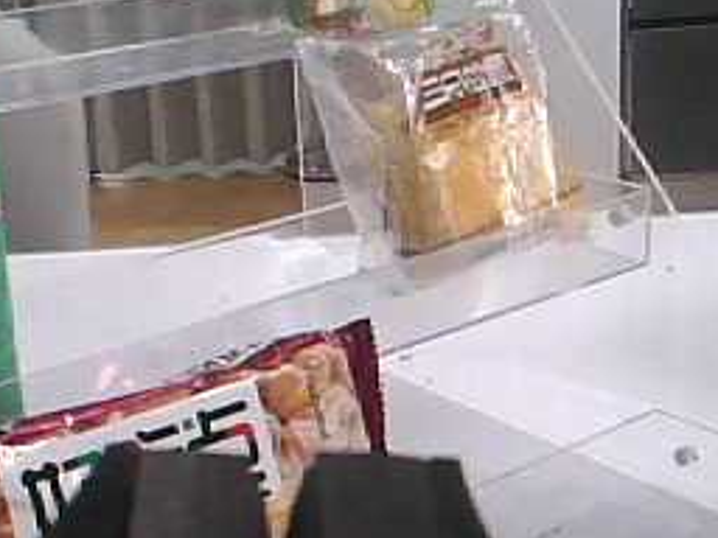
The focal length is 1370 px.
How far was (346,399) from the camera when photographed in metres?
0.412

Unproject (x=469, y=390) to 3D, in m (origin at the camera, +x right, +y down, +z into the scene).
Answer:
(0.055, 0.061, 0.688)

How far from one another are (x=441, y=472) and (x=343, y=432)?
299 mm

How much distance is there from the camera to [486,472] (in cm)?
60.5

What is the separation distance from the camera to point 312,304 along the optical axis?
0.447m

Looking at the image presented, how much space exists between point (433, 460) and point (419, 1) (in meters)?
0.451

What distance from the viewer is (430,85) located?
51.0 cm

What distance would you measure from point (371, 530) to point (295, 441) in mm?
299

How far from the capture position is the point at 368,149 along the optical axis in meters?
0.510

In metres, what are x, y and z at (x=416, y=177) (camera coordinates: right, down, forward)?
(0.021, -0.033, 0.503)

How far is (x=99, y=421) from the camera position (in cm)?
36.6

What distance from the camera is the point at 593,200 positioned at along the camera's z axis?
544 millimetres

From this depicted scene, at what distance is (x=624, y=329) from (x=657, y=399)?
93 mm

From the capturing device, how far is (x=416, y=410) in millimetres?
669

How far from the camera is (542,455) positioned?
617 millimetres

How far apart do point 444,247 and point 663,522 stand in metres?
0.149

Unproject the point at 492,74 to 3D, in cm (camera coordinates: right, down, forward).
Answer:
(5.1, -7.5, 52.7)

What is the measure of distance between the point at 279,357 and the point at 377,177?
130 mm
